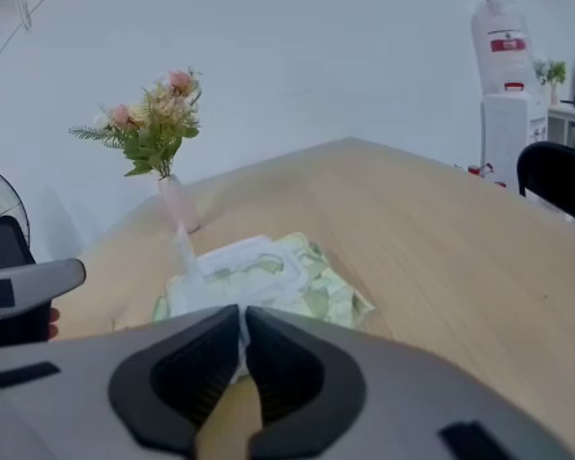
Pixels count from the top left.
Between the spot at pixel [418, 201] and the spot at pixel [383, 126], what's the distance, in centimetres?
69.5 centimetres
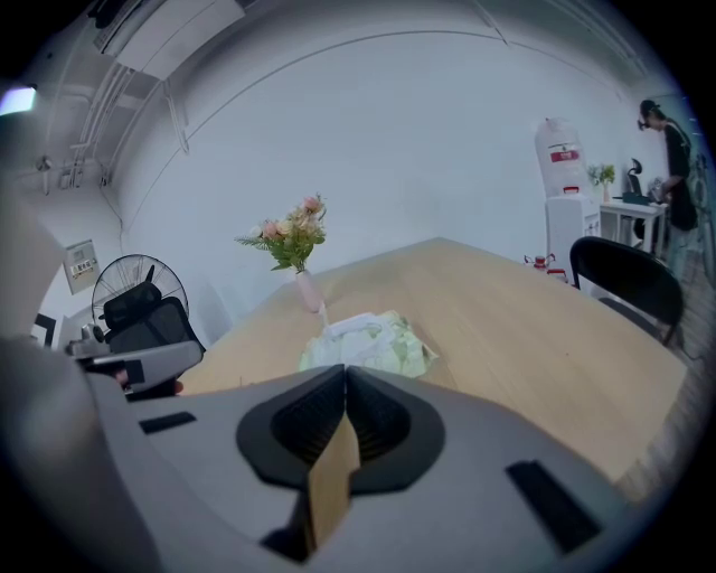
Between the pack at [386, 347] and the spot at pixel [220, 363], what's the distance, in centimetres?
45.9 centimetres
